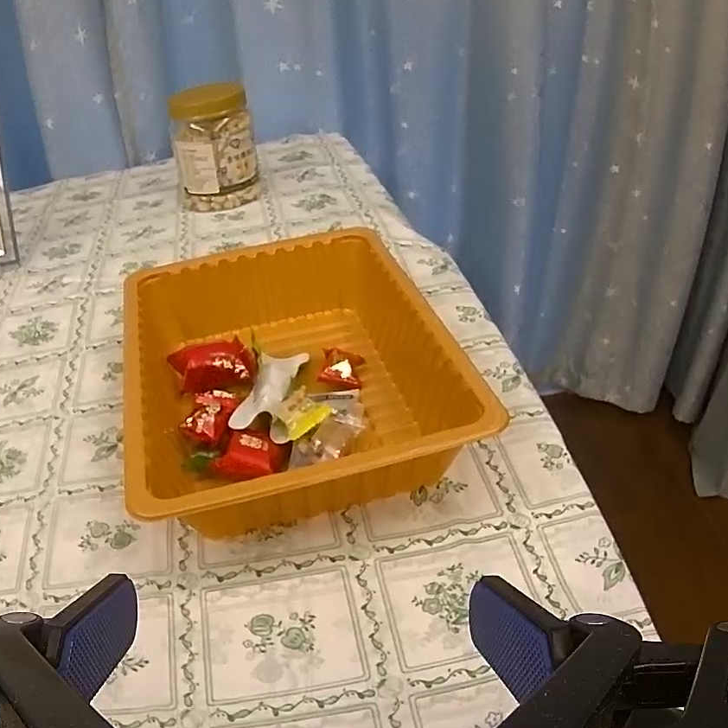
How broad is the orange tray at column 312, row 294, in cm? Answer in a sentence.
The orange tray at column 312, row 294 is roughly 21.5 cm across.
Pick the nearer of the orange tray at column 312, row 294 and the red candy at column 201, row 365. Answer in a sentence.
In this photo, of the orange tray at column 312, row 294 and the red candy at column 201, row 365, the one closer to the camera is the red candy.
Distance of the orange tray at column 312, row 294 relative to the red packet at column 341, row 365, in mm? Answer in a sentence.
The actual distance between the red packet at column 341, row 365 and the orange tray at column 312, row 294 is close to 104 mm.
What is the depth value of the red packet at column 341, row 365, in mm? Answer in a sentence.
The red packet at column 341, row 365 appears at a camera distance of 474 mm.
